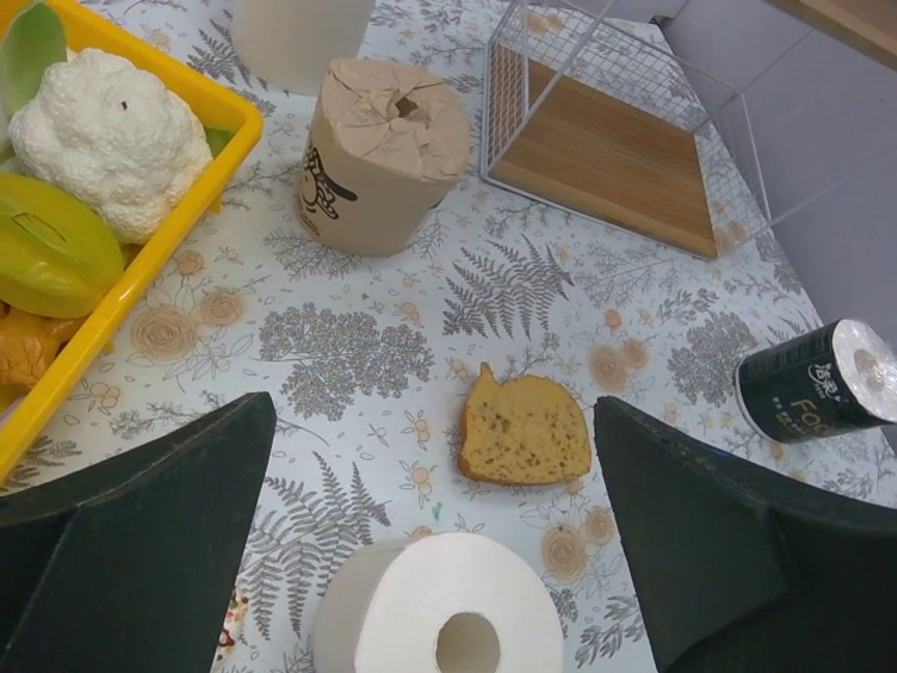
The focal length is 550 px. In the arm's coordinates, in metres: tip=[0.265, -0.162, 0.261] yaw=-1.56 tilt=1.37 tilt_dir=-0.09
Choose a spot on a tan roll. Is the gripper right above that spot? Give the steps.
Tan roll: pixel (387, 150)
Going straight down, the gripper lands at: (277, 529)
Error right in the image ≈ 0.018 m
Error up in the image ≈ 0.212 m
Image right, in the arm's axes = (cos(yaw), sin(yaw)) = (cos(-1.56), sin(-1.56)) = (0.011, -1.000)
Image up, in the arm's axes = (-sin(yaw), cos(yaw)) = (1.000, 0.011)
Move = error right * image right + error up * image up = 0.018 * (0.011, -1.000) + 0.212 * (1.000, 0.011) = (0.212, -0.016) m
Goal = tip + move = (0.265, -0.162) + (0.212, -0.016) = (0.477, -0.178) m
Distance to move = sqrt(0.212^2 + (-0.016)^2) = 0.213 m
Lined up (within 0.02 m)? 0.213 >= 0.02, so no
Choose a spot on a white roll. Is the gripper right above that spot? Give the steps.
White roll: pixel (450, 602)
Going straight down, the gripper lands at: (277, 529)
Error right in the image ≈ 0.072 m
Error up in the image ≈ -0.044 m
Image right, in the arm's axes = (cos(yaw), sin(yaw)) = (cos(-1.56), sin(-1.56)) = (0.011, -1.000)
Image up, in the arm's axes = (-sin(yaw), cos(yaw)) = (1.000, 0.011)
Move = error right * image right + error up * image up = 0.072 * (0.011, -1.000) + (-0.044) * (1.000, 0.011) = (-0.043, -0.072) m
Goal = tip + move = (0.265, -0.162) + (-0.043, -0.072) = (0.222, -0.234) m
Distance to move = sqrt((-0.043)^2 + (-0.072)^2) = 0.084 m
Lined up (within 0.02 m)? 0.084 >= 0.02, so no
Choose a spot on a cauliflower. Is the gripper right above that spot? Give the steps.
Cauliflower: pixel (104, 132)
Going straight down, the gripper lands at: (277, 529)
Error right in the image ≈ -0.137 m
Error up in the image ≈ 0.189 m
Image right, in the arm's axes = (cos(yaw), sin(yaw)) = (cos(-1.56), sin(-1.56)) = (0.011, -1.000)
Image up, in the arm's axes = (-sin(yaw), cos(yaw)) = (1.000, 0.011)
Move = error right * image right + error up * image up = -0.137 * (0.011, -1.000) + 0.189 * (1.000, 0.011) = (0.187, 0.139) m
Goal = tip + move = (0.265, -0.162) + (0.187, 0.139) = (0.452, -0.023) m
Distance to move = sqrt(0.187^2 + 0.139^2) = 0.233 m
Lined up (within 0.02 m)? 0.233 >= 0.02, so no
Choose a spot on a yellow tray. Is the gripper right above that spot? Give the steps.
Yellow tray: pixel (216, 105)
Going straight down, the gripper lands at: (277, 529)
Error right in the image ≈ -0.088 m
Error up in the image ≈ 0.264 m
Image right, in the arm's axes = (cos(yaw), sin(yaw)) = (cos(-1.56), sin(-1.56)) = (0.011, -1.000)
Image up, in the arm's axes = (-sin(yaw), cos(yaw)) = (1.000, 0.011)
Move = error right * image right + error up * image up = -0.088 * (0.011, -1.000) + 0.264 * (1.000, 0.011) = (0.263, 0.091) m
Goal = tip + move = (0.265, -0.162) + (0.263, 0.091) = (0.528, -0.071) m
Distance to move = sqrt(0.263^2 + 0.091^2) = 0.278 m
Lined up (within 0.02 m)? 0.278 >= 0.02, so no
